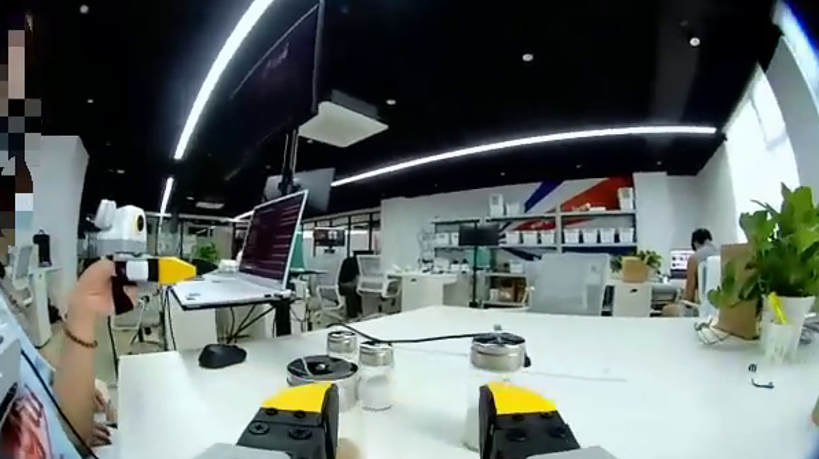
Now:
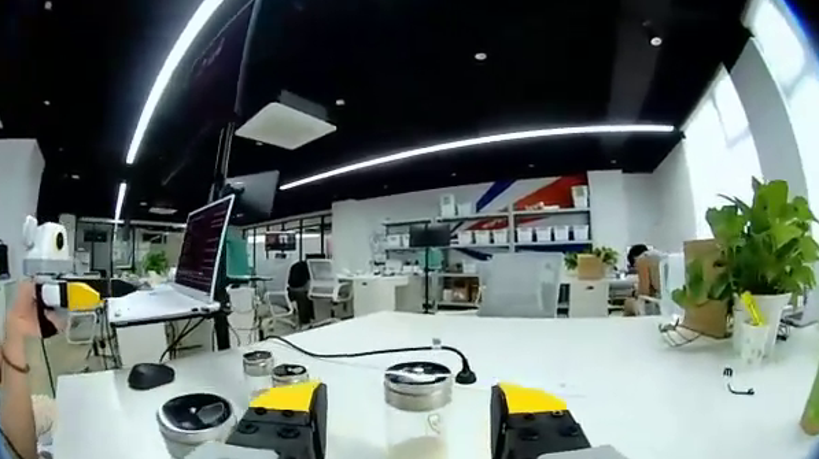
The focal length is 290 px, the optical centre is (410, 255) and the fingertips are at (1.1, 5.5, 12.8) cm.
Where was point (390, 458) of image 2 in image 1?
[467, 415]
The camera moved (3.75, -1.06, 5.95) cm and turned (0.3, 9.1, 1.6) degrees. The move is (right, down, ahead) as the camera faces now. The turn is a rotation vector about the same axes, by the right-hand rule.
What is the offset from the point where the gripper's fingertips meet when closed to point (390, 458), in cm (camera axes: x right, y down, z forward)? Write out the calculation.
Match in image 1: (467, 415)
Lens distortion: too large to triangulate
Depth ≈ 21.0 cm
Right of the camera ≈ -1.7 cm
Down from the camera ≈ 17.9 cm
From the fingertips = (right, down, depth) - fingertips = (-1.7, 17.9, 21.0) - (1.1, 5.5, 12.8) = (-2.8, 12.4, 8.2) cm
Between the fingers? no
